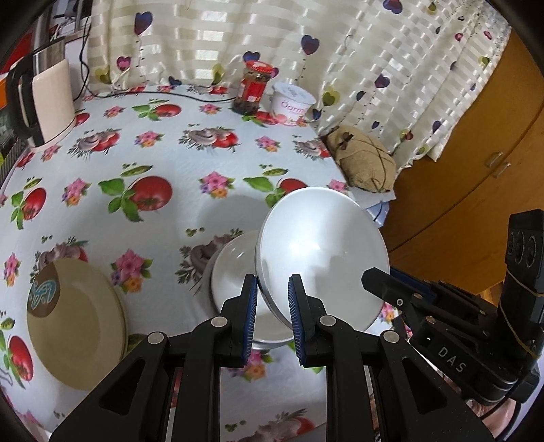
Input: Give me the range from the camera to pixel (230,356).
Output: About 6.5 cm.
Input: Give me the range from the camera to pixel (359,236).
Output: About 17.3 cm.
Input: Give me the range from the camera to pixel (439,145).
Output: About 64.7 cm.
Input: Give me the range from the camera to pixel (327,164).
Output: About 44.7 cm.
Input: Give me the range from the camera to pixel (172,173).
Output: About 29.9 cm.
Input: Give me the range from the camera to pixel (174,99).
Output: About 41.1 cm.
